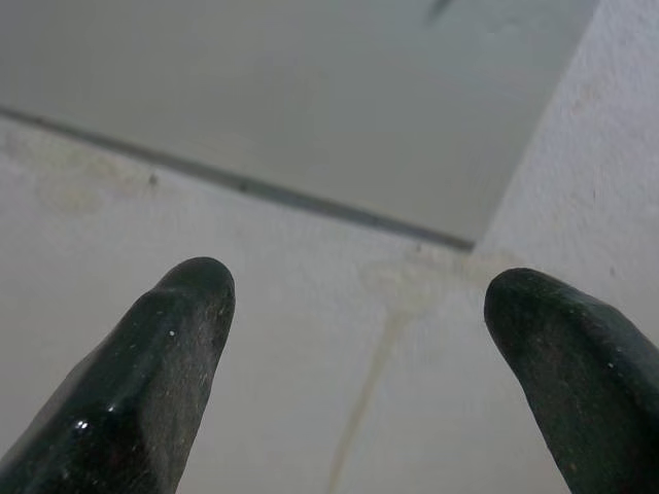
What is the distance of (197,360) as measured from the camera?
78mm

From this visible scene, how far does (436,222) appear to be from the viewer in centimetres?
26.8

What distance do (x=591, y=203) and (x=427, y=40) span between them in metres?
0.146

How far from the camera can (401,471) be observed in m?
0.376

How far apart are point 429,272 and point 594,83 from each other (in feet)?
0.473

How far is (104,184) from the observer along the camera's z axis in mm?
258

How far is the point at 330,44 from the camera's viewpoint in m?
0.219

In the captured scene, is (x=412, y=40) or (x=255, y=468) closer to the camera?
(x=412, y=40)

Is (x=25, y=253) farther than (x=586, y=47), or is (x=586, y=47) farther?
(x=25, y=253)

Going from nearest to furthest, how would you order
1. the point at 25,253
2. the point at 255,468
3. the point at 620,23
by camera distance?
the point at 620,23
the point at 25,253
the point at 255,468

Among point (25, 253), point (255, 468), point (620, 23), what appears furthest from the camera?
point (255, 468)

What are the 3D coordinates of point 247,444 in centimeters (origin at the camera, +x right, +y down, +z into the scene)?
(-7.4, 16.9, 36.2)

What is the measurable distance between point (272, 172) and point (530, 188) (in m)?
0.159

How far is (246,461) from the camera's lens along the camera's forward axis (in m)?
0.372

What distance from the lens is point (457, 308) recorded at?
297 mm

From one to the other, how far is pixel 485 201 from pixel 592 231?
77 mm

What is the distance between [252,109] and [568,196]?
0.653 ft

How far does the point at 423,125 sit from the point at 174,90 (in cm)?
14.1

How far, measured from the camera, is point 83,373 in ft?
0.198

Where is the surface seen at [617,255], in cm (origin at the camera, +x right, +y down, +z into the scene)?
(19.0, 0.4, 27.8)

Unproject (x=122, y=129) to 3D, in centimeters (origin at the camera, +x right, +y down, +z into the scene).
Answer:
(-12.3, -7.0, 24.3)

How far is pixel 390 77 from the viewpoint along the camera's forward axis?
0.226m
